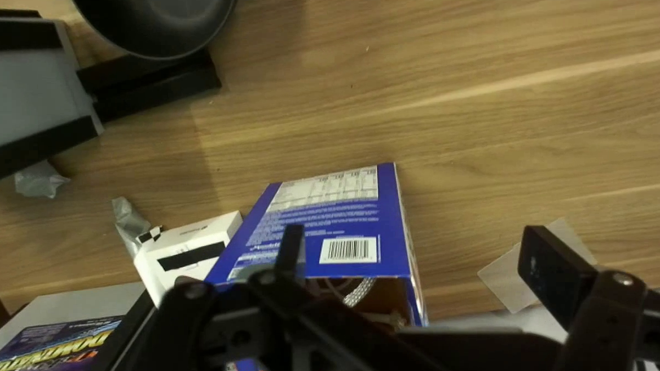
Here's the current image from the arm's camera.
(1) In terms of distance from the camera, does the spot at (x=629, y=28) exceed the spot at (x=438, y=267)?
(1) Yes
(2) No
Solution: (2) No
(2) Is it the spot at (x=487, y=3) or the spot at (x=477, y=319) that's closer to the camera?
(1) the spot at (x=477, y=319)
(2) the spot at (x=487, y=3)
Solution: (2) the spot at (x=487, y=3)
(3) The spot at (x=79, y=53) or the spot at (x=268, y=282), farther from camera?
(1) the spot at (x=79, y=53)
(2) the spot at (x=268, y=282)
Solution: (1) the spot at (x=79, y=53)
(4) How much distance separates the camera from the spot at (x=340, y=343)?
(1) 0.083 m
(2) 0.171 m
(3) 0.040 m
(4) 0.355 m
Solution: (1) 0.083 m
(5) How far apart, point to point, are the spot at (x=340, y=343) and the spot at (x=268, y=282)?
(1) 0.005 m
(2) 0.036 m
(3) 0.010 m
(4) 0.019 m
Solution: (2) 0.036 m
